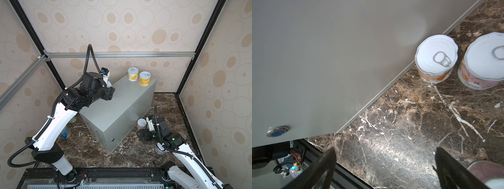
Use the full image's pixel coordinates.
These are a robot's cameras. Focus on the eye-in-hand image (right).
**Question:** right of the claw: the pink-label can at pixel (x=496, y=59)? Return a boolean.
**Answer:** true

**Question:** In which lateral direction, left or right, does the orange-label can at pixel (x=436, y=57) sit relative to the gripper?
**Answer:** right

**Question:** The pink-label can at pixel (x=496, y=59): how far above or below the gripper axis, as the wrist camera sees it, in cm? Digits only. Count down as positive.
**Answer:** -5.8

